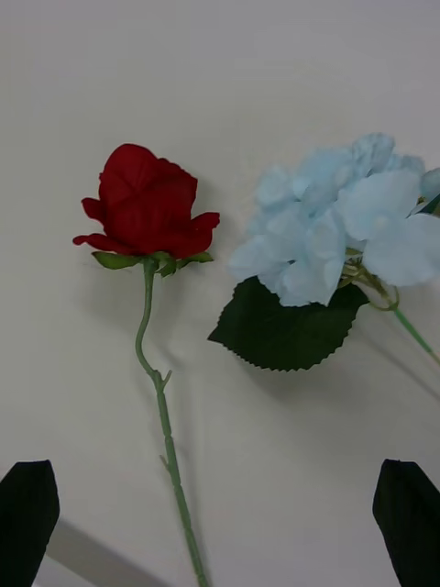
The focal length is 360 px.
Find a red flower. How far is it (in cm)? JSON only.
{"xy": [137, 200], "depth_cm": 22.3}
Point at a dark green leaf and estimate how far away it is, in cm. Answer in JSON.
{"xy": [256, 325], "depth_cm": 26.6}
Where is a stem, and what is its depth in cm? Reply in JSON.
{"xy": [150, 268], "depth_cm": 25.0}
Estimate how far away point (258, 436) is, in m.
0.264
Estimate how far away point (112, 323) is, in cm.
27.6
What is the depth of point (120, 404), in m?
0.266
